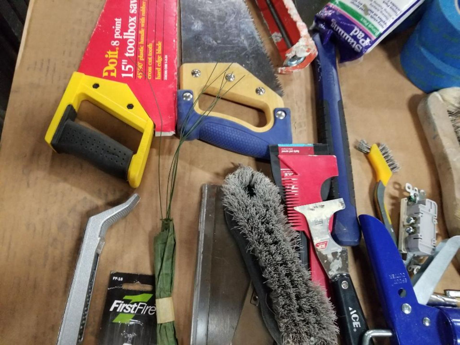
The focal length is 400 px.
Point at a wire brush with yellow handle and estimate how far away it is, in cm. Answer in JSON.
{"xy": [382, 177], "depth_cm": 56.0}
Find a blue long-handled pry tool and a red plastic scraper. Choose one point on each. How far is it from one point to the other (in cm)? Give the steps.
Blue long-handled pry tool: at (335, 140), depth ≈ 55.3 cm
Red plastic scraper: at (307, 192), depth ≈ 51.1 cm
Difference across the image ≈ 8.4 cm
Depth difference = 55.3 - 51.1 = 4.2 cm
Straight-line distance = √(difference across the image² + depth difference²) = √(8.4² + 4.2²) = 9.4 cm
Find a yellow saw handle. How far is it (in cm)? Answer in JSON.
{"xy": [97, 140], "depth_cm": 49.1}
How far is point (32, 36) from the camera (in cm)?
57.5
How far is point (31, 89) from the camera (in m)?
0.549
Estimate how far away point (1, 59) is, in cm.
65.2
